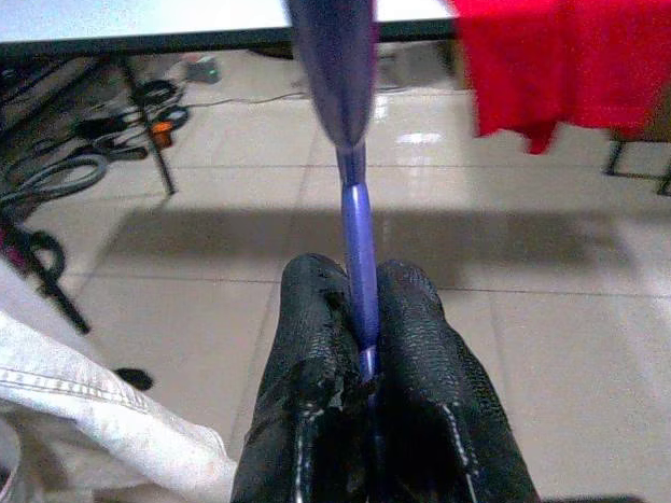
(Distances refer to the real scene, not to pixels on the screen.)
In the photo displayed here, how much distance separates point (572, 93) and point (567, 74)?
0.019m

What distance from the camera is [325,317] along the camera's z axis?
0.070 m

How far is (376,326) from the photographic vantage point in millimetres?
72

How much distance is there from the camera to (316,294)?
75 mm

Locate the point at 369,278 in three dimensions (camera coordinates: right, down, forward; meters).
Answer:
(0.006, 0.004, 0.071)

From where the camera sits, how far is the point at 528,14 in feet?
1.355

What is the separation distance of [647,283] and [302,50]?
1169mm

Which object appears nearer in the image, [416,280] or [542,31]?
[416,280]

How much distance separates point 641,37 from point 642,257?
798 millimetres

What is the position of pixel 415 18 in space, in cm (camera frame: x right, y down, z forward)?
(8.1, -23.7, 43.9)

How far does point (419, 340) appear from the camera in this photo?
0.213 feet

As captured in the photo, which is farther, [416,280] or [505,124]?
[505,124]

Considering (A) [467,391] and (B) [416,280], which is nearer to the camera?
(A) [467,391]

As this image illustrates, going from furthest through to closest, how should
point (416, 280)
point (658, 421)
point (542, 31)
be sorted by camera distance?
point (658, 421)
point (542, 31)
point (416, 280)

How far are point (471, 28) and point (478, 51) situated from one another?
24 millimetres

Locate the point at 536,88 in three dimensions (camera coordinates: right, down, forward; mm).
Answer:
(210, -170, 451)

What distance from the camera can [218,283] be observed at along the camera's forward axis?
3.530ft

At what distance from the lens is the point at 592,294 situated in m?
0.979

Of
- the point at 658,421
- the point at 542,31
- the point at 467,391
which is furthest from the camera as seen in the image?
the point at 658,421

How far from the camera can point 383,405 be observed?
0.210ft

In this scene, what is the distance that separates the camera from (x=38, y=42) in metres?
0.494

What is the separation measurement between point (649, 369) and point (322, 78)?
103.9 cm

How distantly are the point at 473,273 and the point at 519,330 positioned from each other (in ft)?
0.556
